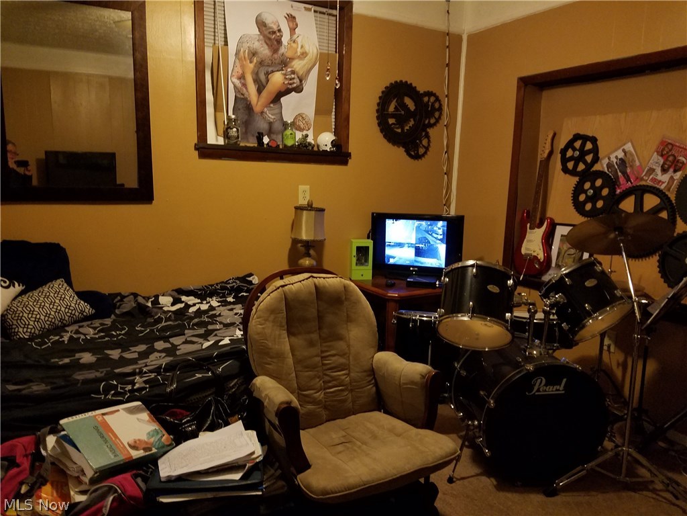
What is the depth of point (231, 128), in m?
2.93
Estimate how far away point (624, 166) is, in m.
2.95
